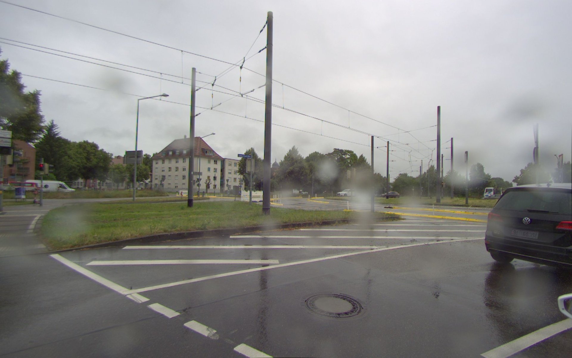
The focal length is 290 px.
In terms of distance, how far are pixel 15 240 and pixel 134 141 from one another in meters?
23.6

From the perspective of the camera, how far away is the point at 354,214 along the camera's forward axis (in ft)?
38.5

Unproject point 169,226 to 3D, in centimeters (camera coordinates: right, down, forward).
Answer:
(-303, 112, 751)

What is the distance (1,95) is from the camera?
75.3ft

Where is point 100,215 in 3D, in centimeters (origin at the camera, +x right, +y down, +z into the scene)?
(-780, 136, 1216)

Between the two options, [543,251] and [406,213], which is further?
[406,213]

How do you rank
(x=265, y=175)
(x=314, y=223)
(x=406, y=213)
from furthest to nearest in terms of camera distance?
(x=406, y=213) > (x=265, y=175) > (x=314, y=223)

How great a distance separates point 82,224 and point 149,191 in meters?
41.9

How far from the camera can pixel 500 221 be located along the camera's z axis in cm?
502

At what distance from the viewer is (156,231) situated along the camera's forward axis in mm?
7083

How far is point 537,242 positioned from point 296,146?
231ft

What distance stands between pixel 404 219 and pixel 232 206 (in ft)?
33.6

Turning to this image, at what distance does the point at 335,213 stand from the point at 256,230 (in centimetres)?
439

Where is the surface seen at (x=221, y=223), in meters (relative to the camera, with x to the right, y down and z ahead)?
(-1.86, 1.14, 8.21)

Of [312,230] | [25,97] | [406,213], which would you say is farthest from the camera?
[25,97]

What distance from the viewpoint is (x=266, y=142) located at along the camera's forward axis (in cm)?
1248

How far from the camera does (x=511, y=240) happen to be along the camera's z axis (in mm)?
4891

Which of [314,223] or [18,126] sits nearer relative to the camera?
[314,223]

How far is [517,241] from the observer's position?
4782mm

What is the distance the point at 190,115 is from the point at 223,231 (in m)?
12.9

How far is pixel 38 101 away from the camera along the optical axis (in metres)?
24.2

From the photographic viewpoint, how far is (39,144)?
77.5 meters

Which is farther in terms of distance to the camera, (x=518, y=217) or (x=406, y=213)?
(x=406, y=213)
